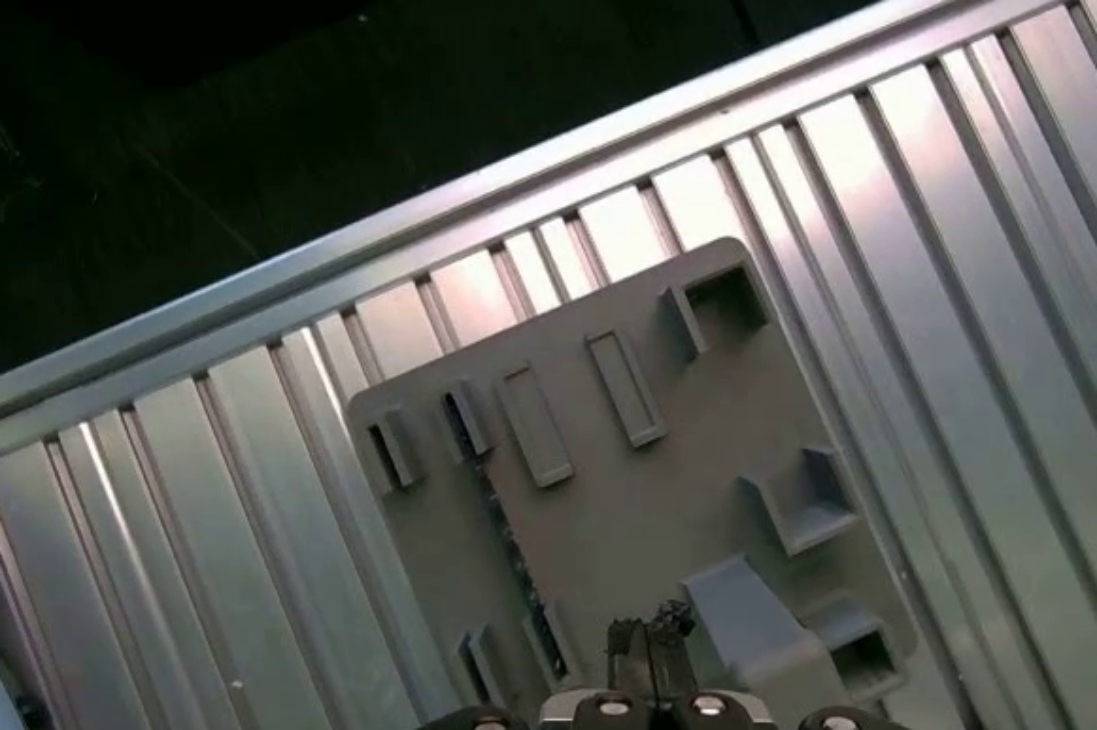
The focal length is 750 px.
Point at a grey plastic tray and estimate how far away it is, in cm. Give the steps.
Position in the image: (648, 442)
Edge pixels: (432, 624), (833, 453)
Apparent span = √((833 - 432)² + (624 - 453)²) = 436 px
Physical span ≈ 20.1 cm
Depth = focal length × physical span / apparent span = 750 × 20.1 / 436 = 34.6 cm
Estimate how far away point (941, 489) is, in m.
0.362
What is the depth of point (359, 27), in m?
1.210
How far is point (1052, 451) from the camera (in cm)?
36.3
